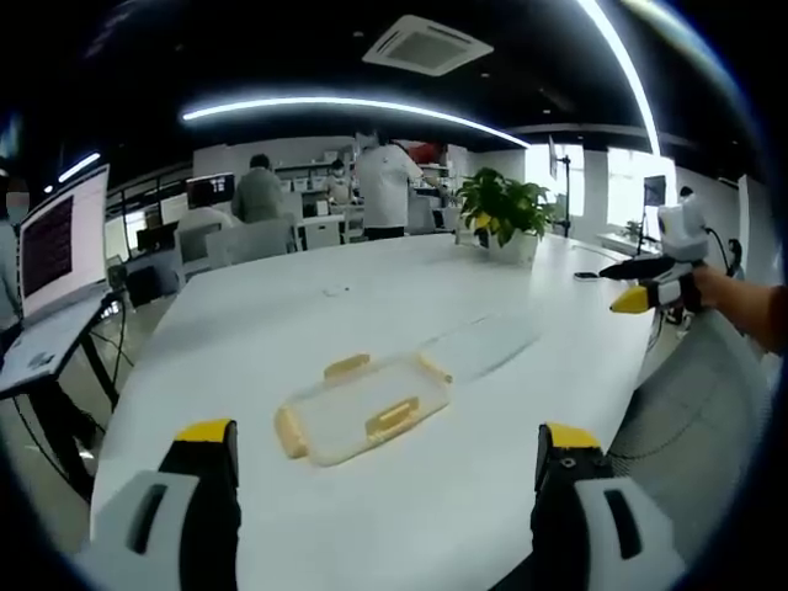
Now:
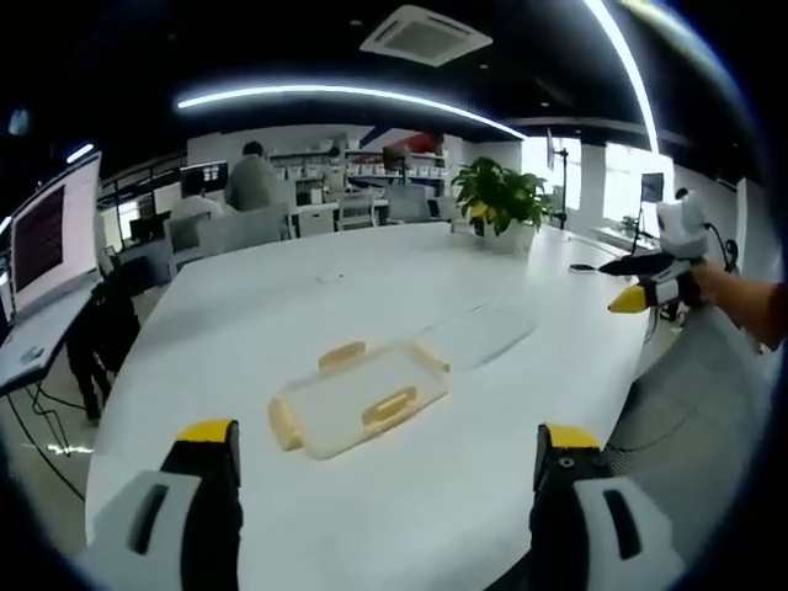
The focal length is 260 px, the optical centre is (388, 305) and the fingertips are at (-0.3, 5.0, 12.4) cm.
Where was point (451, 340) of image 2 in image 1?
[454, 352]
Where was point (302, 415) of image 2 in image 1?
[308, 424]
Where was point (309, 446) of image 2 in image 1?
[314, 454]
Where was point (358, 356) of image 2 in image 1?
[363, 367]
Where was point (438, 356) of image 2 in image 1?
[441, 367]
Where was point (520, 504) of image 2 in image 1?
[521, 511]
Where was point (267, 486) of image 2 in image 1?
[271, 491]
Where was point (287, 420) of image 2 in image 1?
[292, 429]
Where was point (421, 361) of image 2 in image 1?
[424, 372]
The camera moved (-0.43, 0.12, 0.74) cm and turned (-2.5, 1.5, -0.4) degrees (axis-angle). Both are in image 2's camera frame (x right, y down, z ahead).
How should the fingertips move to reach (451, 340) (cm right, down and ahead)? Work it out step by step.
Same point in image 1: (454, 352)
Lens distortion: small
With the camera's turn undone = (454, 352) rotated by (2.5, -1.5, 0.4) degrees = (446, 341)
Disparity in x = 446 - 451 = -5 px, too small to triangulate
Estimated depth: about 36.6 cm
Right of the camera: about 9.1 cm
Down from the camera: about 5.0 cm
Offset = (right, down, depth) - fingertips = (9.1, 5.0, 36.6) - (-0.3, 5.0, 12.4) = (9.4, 0.0, 24.2) cm
Between the fingers? no
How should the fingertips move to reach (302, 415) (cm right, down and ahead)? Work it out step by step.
Same point in image 1: (308, 424)
Lens distortion: too large to triangulate
Estimated depth: about 24.2 cm
Right of the camera: about -8.9 cm
Down from the camera: about 11.4 cm
Offset = (right, down, depth) - fingertips = (-8.9, 11.4, 24.2) - (-0.3, 5.0, 12.4) = (-8.6, 6.4, 11.8) cm
Between the fingers? no
